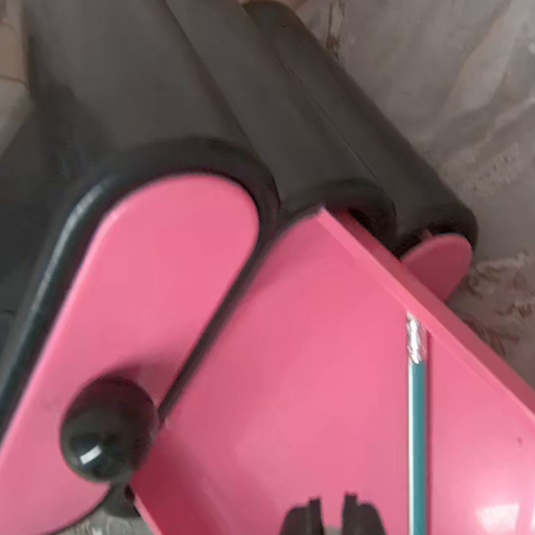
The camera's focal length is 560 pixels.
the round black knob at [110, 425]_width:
28 millimeters
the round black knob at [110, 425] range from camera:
180 millimeters
